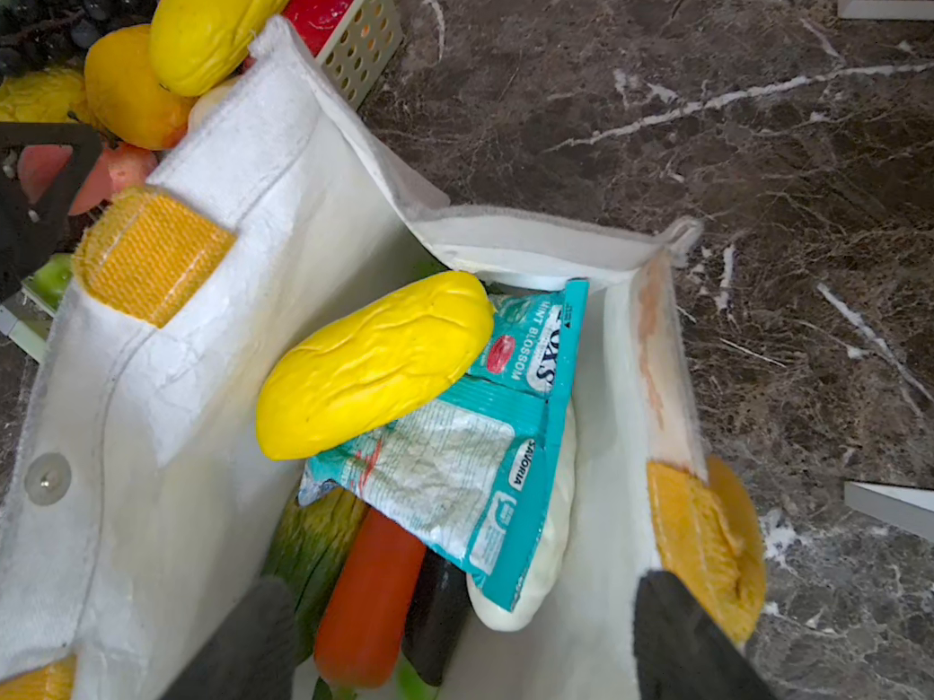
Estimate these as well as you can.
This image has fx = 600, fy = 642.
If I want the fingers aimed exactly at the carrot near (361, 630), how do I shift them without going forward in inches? left 1.9, down 7.7
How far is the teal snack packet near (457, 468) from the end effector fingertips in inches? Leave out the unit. 7.0
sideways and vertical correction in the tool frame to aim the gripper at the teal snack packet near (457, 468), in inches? left 0.1, down 4.3
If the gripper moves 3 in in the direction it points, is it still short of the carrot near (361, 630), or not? Yes.
